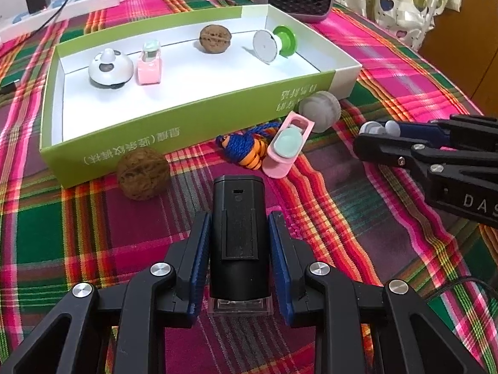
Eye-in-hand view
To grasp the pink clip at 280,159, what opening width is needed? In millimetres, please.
16 millimetres.
